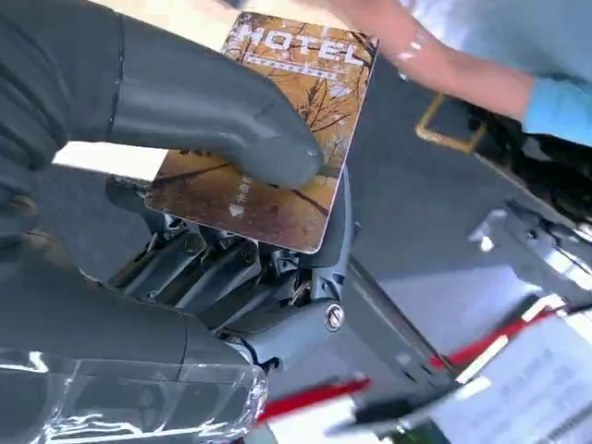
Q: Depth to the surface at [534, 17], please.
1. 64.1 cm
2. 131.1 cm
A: 1
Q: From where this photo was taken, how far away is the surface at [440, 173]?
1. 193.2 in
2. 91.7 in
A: 2
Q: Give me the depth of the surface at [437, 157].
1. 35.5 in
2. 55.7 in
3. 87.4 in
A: 3
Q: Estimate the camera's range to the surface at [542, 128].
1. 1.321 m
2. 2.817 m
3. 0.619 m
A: 3
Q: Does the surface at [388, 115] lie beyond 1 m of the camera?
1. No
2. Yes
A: 2
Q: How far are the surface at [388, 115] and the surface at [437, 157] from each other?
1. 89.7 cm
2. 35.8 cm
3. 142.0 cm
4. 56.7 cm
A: 4
